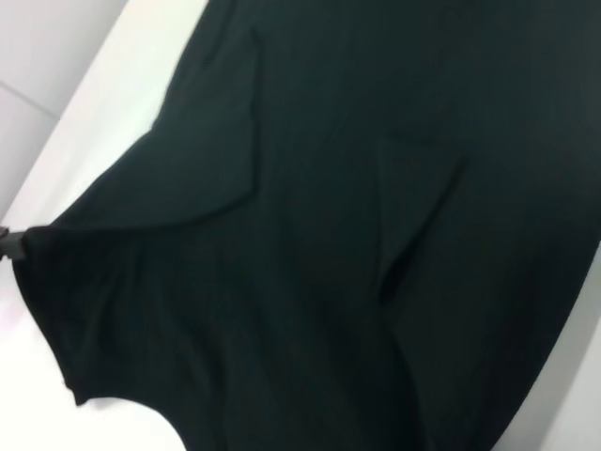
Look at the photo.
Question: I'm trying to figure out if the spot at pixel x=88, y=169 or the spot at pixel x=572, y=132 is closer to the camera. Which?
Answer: spot at pixel x=572, y=132

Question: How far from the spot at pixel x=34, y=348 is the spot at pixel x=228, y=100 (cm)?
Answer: 29

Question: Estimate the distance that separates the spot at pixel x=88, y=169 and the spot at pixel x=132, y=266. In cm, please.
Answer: 22

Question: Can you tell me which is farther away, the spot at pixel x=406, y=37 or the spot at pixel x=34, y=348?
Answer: spot at pixel x=34, y=348

